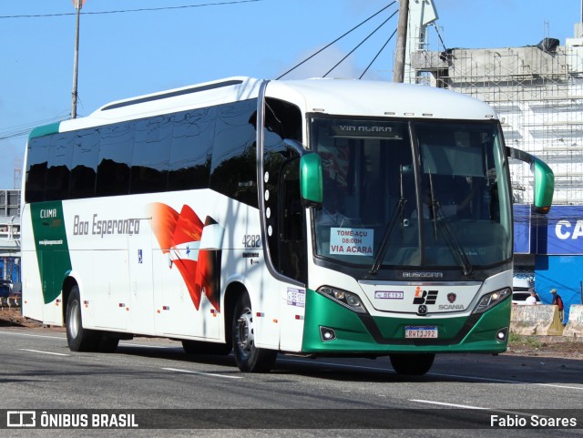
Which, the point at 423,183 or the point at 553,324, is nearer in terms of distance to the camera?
the point at 423,183

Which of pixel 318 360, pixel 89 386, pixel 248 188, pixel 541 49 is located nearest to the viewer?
pixel 89 386

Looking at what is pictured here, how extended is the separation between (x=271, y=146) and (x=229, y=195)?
145cm

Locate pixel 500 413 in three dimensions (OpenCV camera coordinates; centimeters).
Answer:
(185, 173, 1080)

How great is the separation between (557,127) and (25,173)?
4630 cm

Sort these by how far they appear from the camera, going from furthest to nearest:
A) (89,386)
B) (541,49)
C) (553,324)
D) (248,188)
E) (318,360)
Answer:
(541,49), (553,324), (318,360), (248,188), (89,386)

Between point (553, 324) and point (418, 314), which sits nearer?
point (418, 314)

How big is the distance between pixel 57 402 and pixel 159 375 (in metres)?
3.70

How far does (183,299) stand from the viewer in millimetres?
18344

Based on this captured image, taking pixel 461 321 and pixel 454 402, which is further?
pixel 461 321

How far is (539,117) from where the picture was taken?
66.5m

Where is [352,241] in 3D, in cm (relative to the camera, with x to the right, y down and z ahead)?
(73, 27, 1448)

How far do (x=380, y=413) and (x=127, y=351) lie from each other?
13.2 metres

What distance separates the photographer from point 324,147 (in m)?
14.8

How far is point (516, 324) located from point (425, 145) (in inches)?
622

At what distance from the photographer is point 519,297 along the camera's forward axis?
4797cm

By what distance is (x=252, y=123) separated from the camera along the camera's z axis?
16.2m

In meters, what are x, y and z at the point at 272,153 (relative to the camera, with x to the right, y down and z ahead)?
(-0.24, -0.84, 15.52)

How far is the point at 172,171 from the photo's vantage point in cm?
1864

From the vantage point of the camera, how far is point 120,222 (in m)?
20.3

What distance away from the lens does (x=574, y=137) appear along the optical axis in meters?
65.7

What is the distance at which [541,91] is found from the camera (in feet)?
218

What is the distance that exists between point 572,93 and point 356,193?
53966 millimetres
